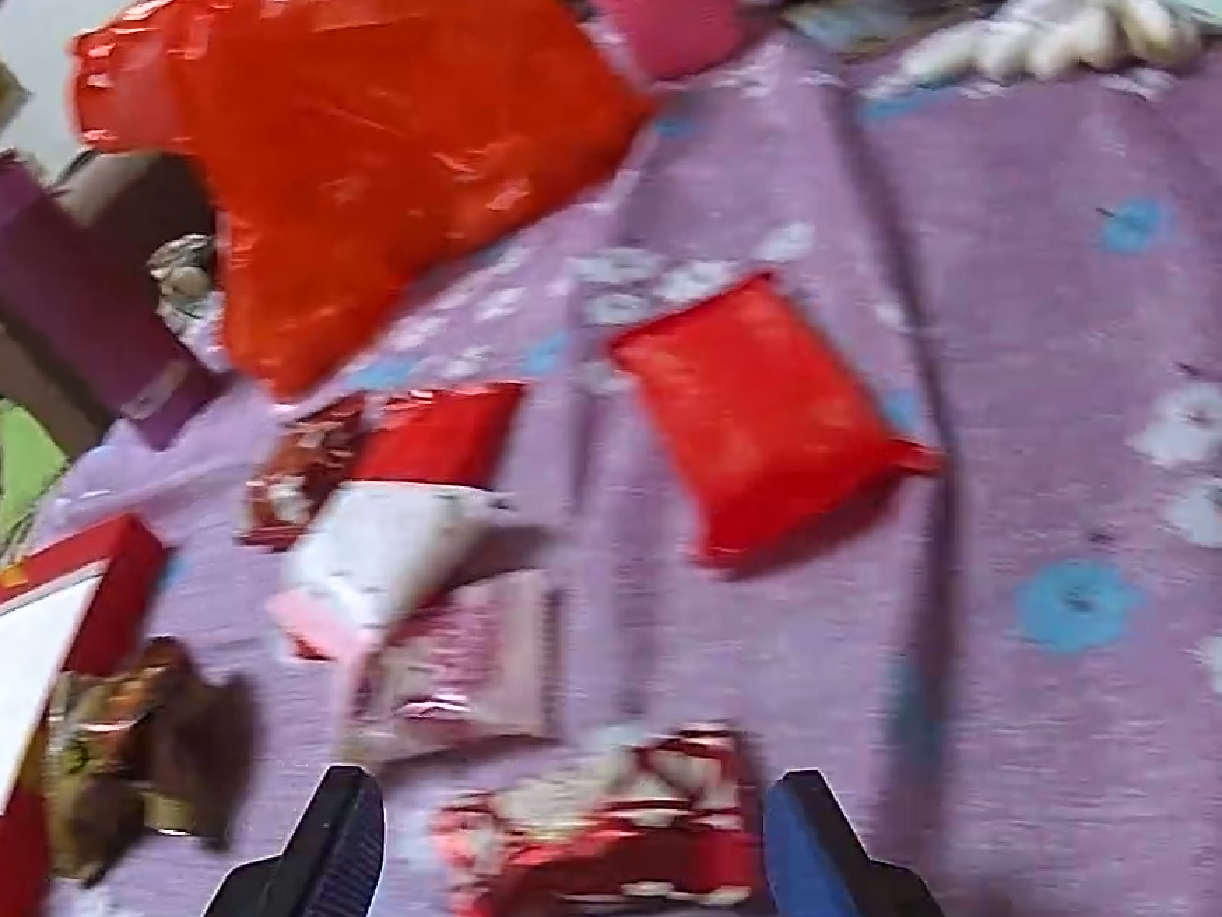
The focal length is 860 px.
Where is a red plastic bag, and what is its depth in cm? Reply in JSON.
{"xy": [375, 98], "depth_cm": 36.3}
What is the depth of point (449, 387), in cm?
31.7
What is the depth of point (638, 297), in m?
0.304
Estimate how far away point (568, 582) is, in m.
0.237
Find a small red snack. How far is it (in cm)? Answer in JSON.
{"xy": [648, 824], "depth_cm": 15.8}
